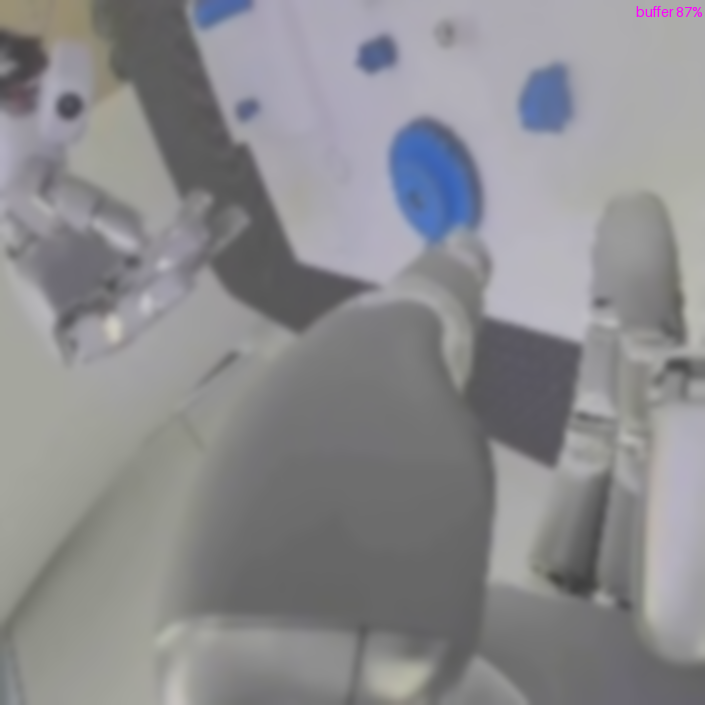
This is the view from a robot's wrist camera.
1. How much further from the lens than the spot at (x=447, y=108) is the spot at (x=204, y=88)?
0.221 m.
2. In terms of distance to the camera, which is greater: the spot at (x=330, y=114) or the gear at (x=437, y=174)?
My answer is the spot at (x=330, y=114).
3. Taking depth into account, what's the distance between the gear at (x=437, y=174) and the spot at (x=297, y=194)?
roughly 0.184 m
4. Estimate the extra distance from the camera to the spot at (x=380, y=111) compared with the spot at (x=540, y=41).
Estimated 0.093 m.
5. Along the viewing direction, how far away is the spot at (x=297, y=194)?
0.368 m.
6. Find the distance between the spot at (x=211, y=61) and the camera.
It's 0.342 m away.
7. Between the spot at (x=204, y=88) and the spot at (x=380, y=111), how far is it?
0.265 m or so.
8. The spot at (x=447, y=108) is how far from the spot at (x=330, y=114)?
Just about 0.098 m.
